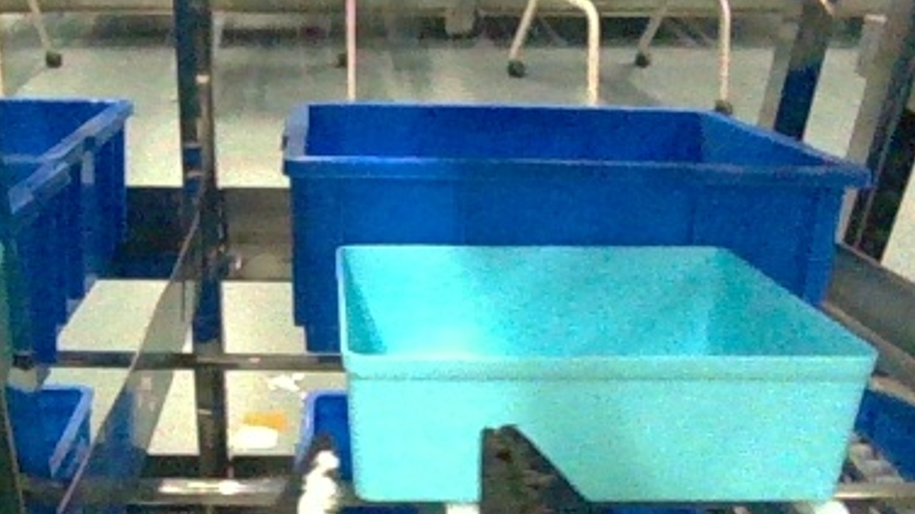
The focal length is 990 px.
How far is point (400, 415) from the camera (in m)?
0.592
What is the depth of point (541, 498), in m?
0.086
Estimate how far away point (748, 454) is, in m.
0.599
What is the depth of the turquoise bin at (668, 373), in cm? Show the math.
Physical size: about 30.7 cm
Opposite edges: (349, 373), (869, 373)
Size in the image = 869 - 349 = 520 px
Depth = focal length * physical size / size in the image = 990 * 30.7 / 520 = 58.4 cm
